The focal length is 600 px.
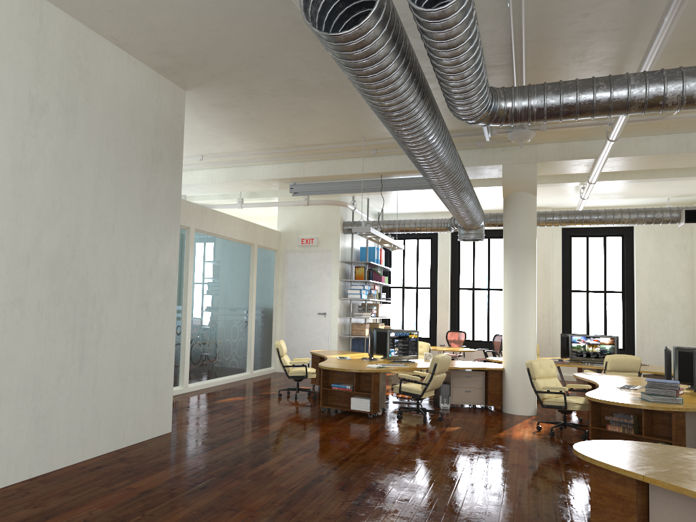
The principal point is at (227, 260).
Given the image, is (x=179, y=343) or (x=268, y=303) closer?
(x=179, y=343)

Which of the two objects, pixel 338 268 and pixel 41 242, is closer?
pixel 41 242

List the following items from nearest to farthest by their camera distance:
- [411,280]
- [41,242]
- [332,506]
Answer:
[332,506] < [41,242] < [411,280]

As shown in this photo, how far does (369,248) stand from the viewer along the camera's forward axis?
51.6 feet

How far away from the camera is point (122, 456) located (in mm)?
6385

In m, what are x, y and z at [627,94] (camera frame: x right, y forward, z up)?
(3.30, 4.97, 1.37)

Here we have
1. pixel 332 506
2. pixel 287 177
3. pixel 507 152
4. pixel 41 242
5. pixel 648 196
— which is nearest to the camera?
pixel 332 506

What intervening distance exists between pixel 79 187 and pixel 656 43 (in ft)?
17.7

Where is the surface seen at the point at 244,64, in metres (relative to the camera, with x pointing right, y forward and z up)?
(0.20, 7.03, 2.29)

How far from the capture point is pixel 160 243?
7.44 metres

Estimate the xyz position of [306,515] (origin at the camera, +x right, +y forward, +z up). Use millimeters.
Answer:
(625, 4791, -2023)

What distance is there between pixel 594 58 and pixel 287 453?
17.9 feet

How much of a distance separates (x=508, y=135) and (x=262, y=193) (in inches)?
268

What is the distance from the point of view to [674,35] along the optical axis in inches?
232

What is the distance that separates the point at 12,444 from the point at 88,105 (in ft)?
11.0

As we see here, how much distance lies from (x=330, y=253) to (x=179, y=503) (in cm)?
1033

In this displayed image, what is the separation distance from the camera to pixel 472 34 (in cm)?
392

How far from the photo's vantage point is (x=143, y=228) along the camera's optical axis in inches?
280

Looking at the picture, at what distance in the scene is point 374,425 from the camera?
8.56 m

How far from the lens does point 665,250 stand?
1468 centimetres

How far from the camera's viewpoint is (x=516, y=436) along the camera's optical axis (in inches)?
323

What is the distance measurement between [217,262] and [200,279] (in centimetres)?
79

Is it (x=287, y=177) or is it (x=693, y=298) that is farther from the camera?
(x=693, y=298)
